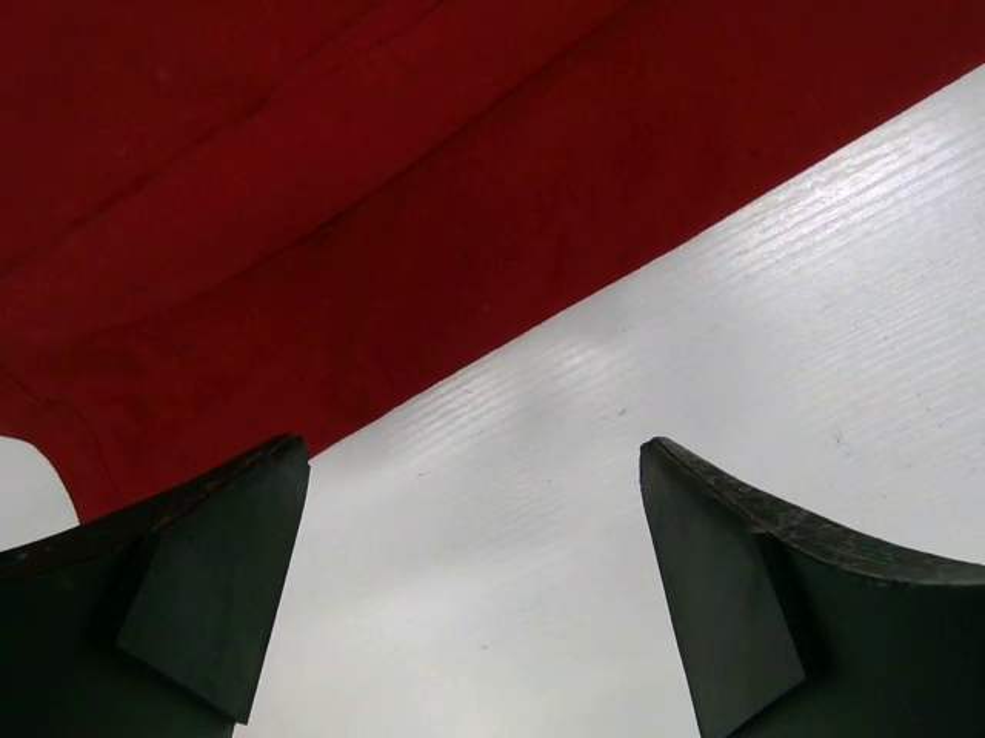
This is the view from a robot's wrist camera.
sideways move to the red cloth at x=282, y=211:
Left: 2.3 in
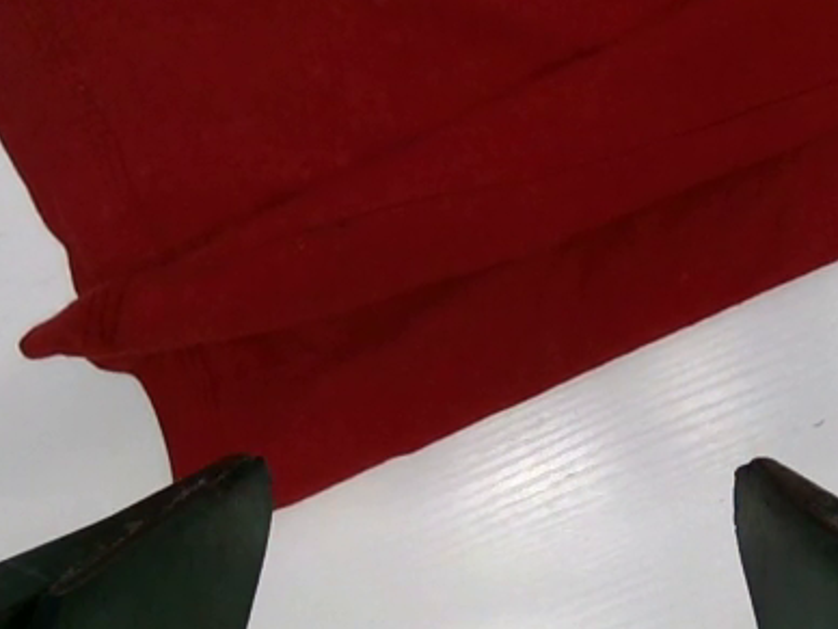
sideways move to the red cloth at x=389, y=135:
Left: 1.4 in
